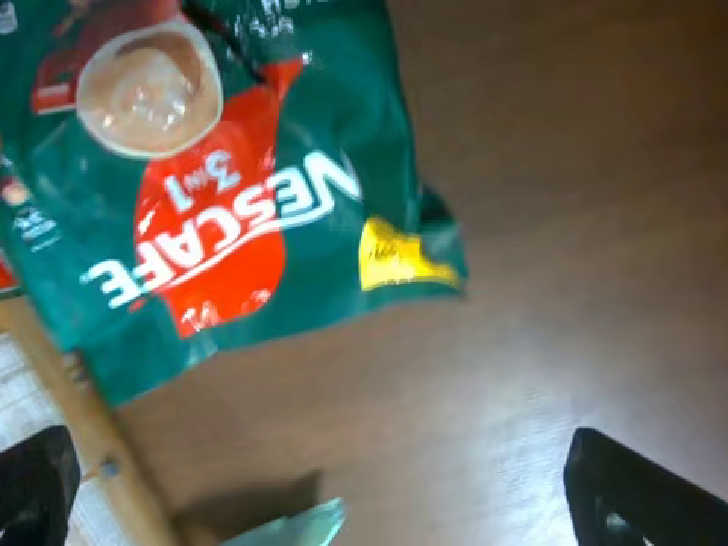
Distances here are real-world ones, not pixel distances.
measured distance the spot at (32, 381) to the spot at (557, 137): 29.6 cm
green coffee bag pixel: (191, 181)
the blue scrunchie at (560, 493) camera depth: Not in view
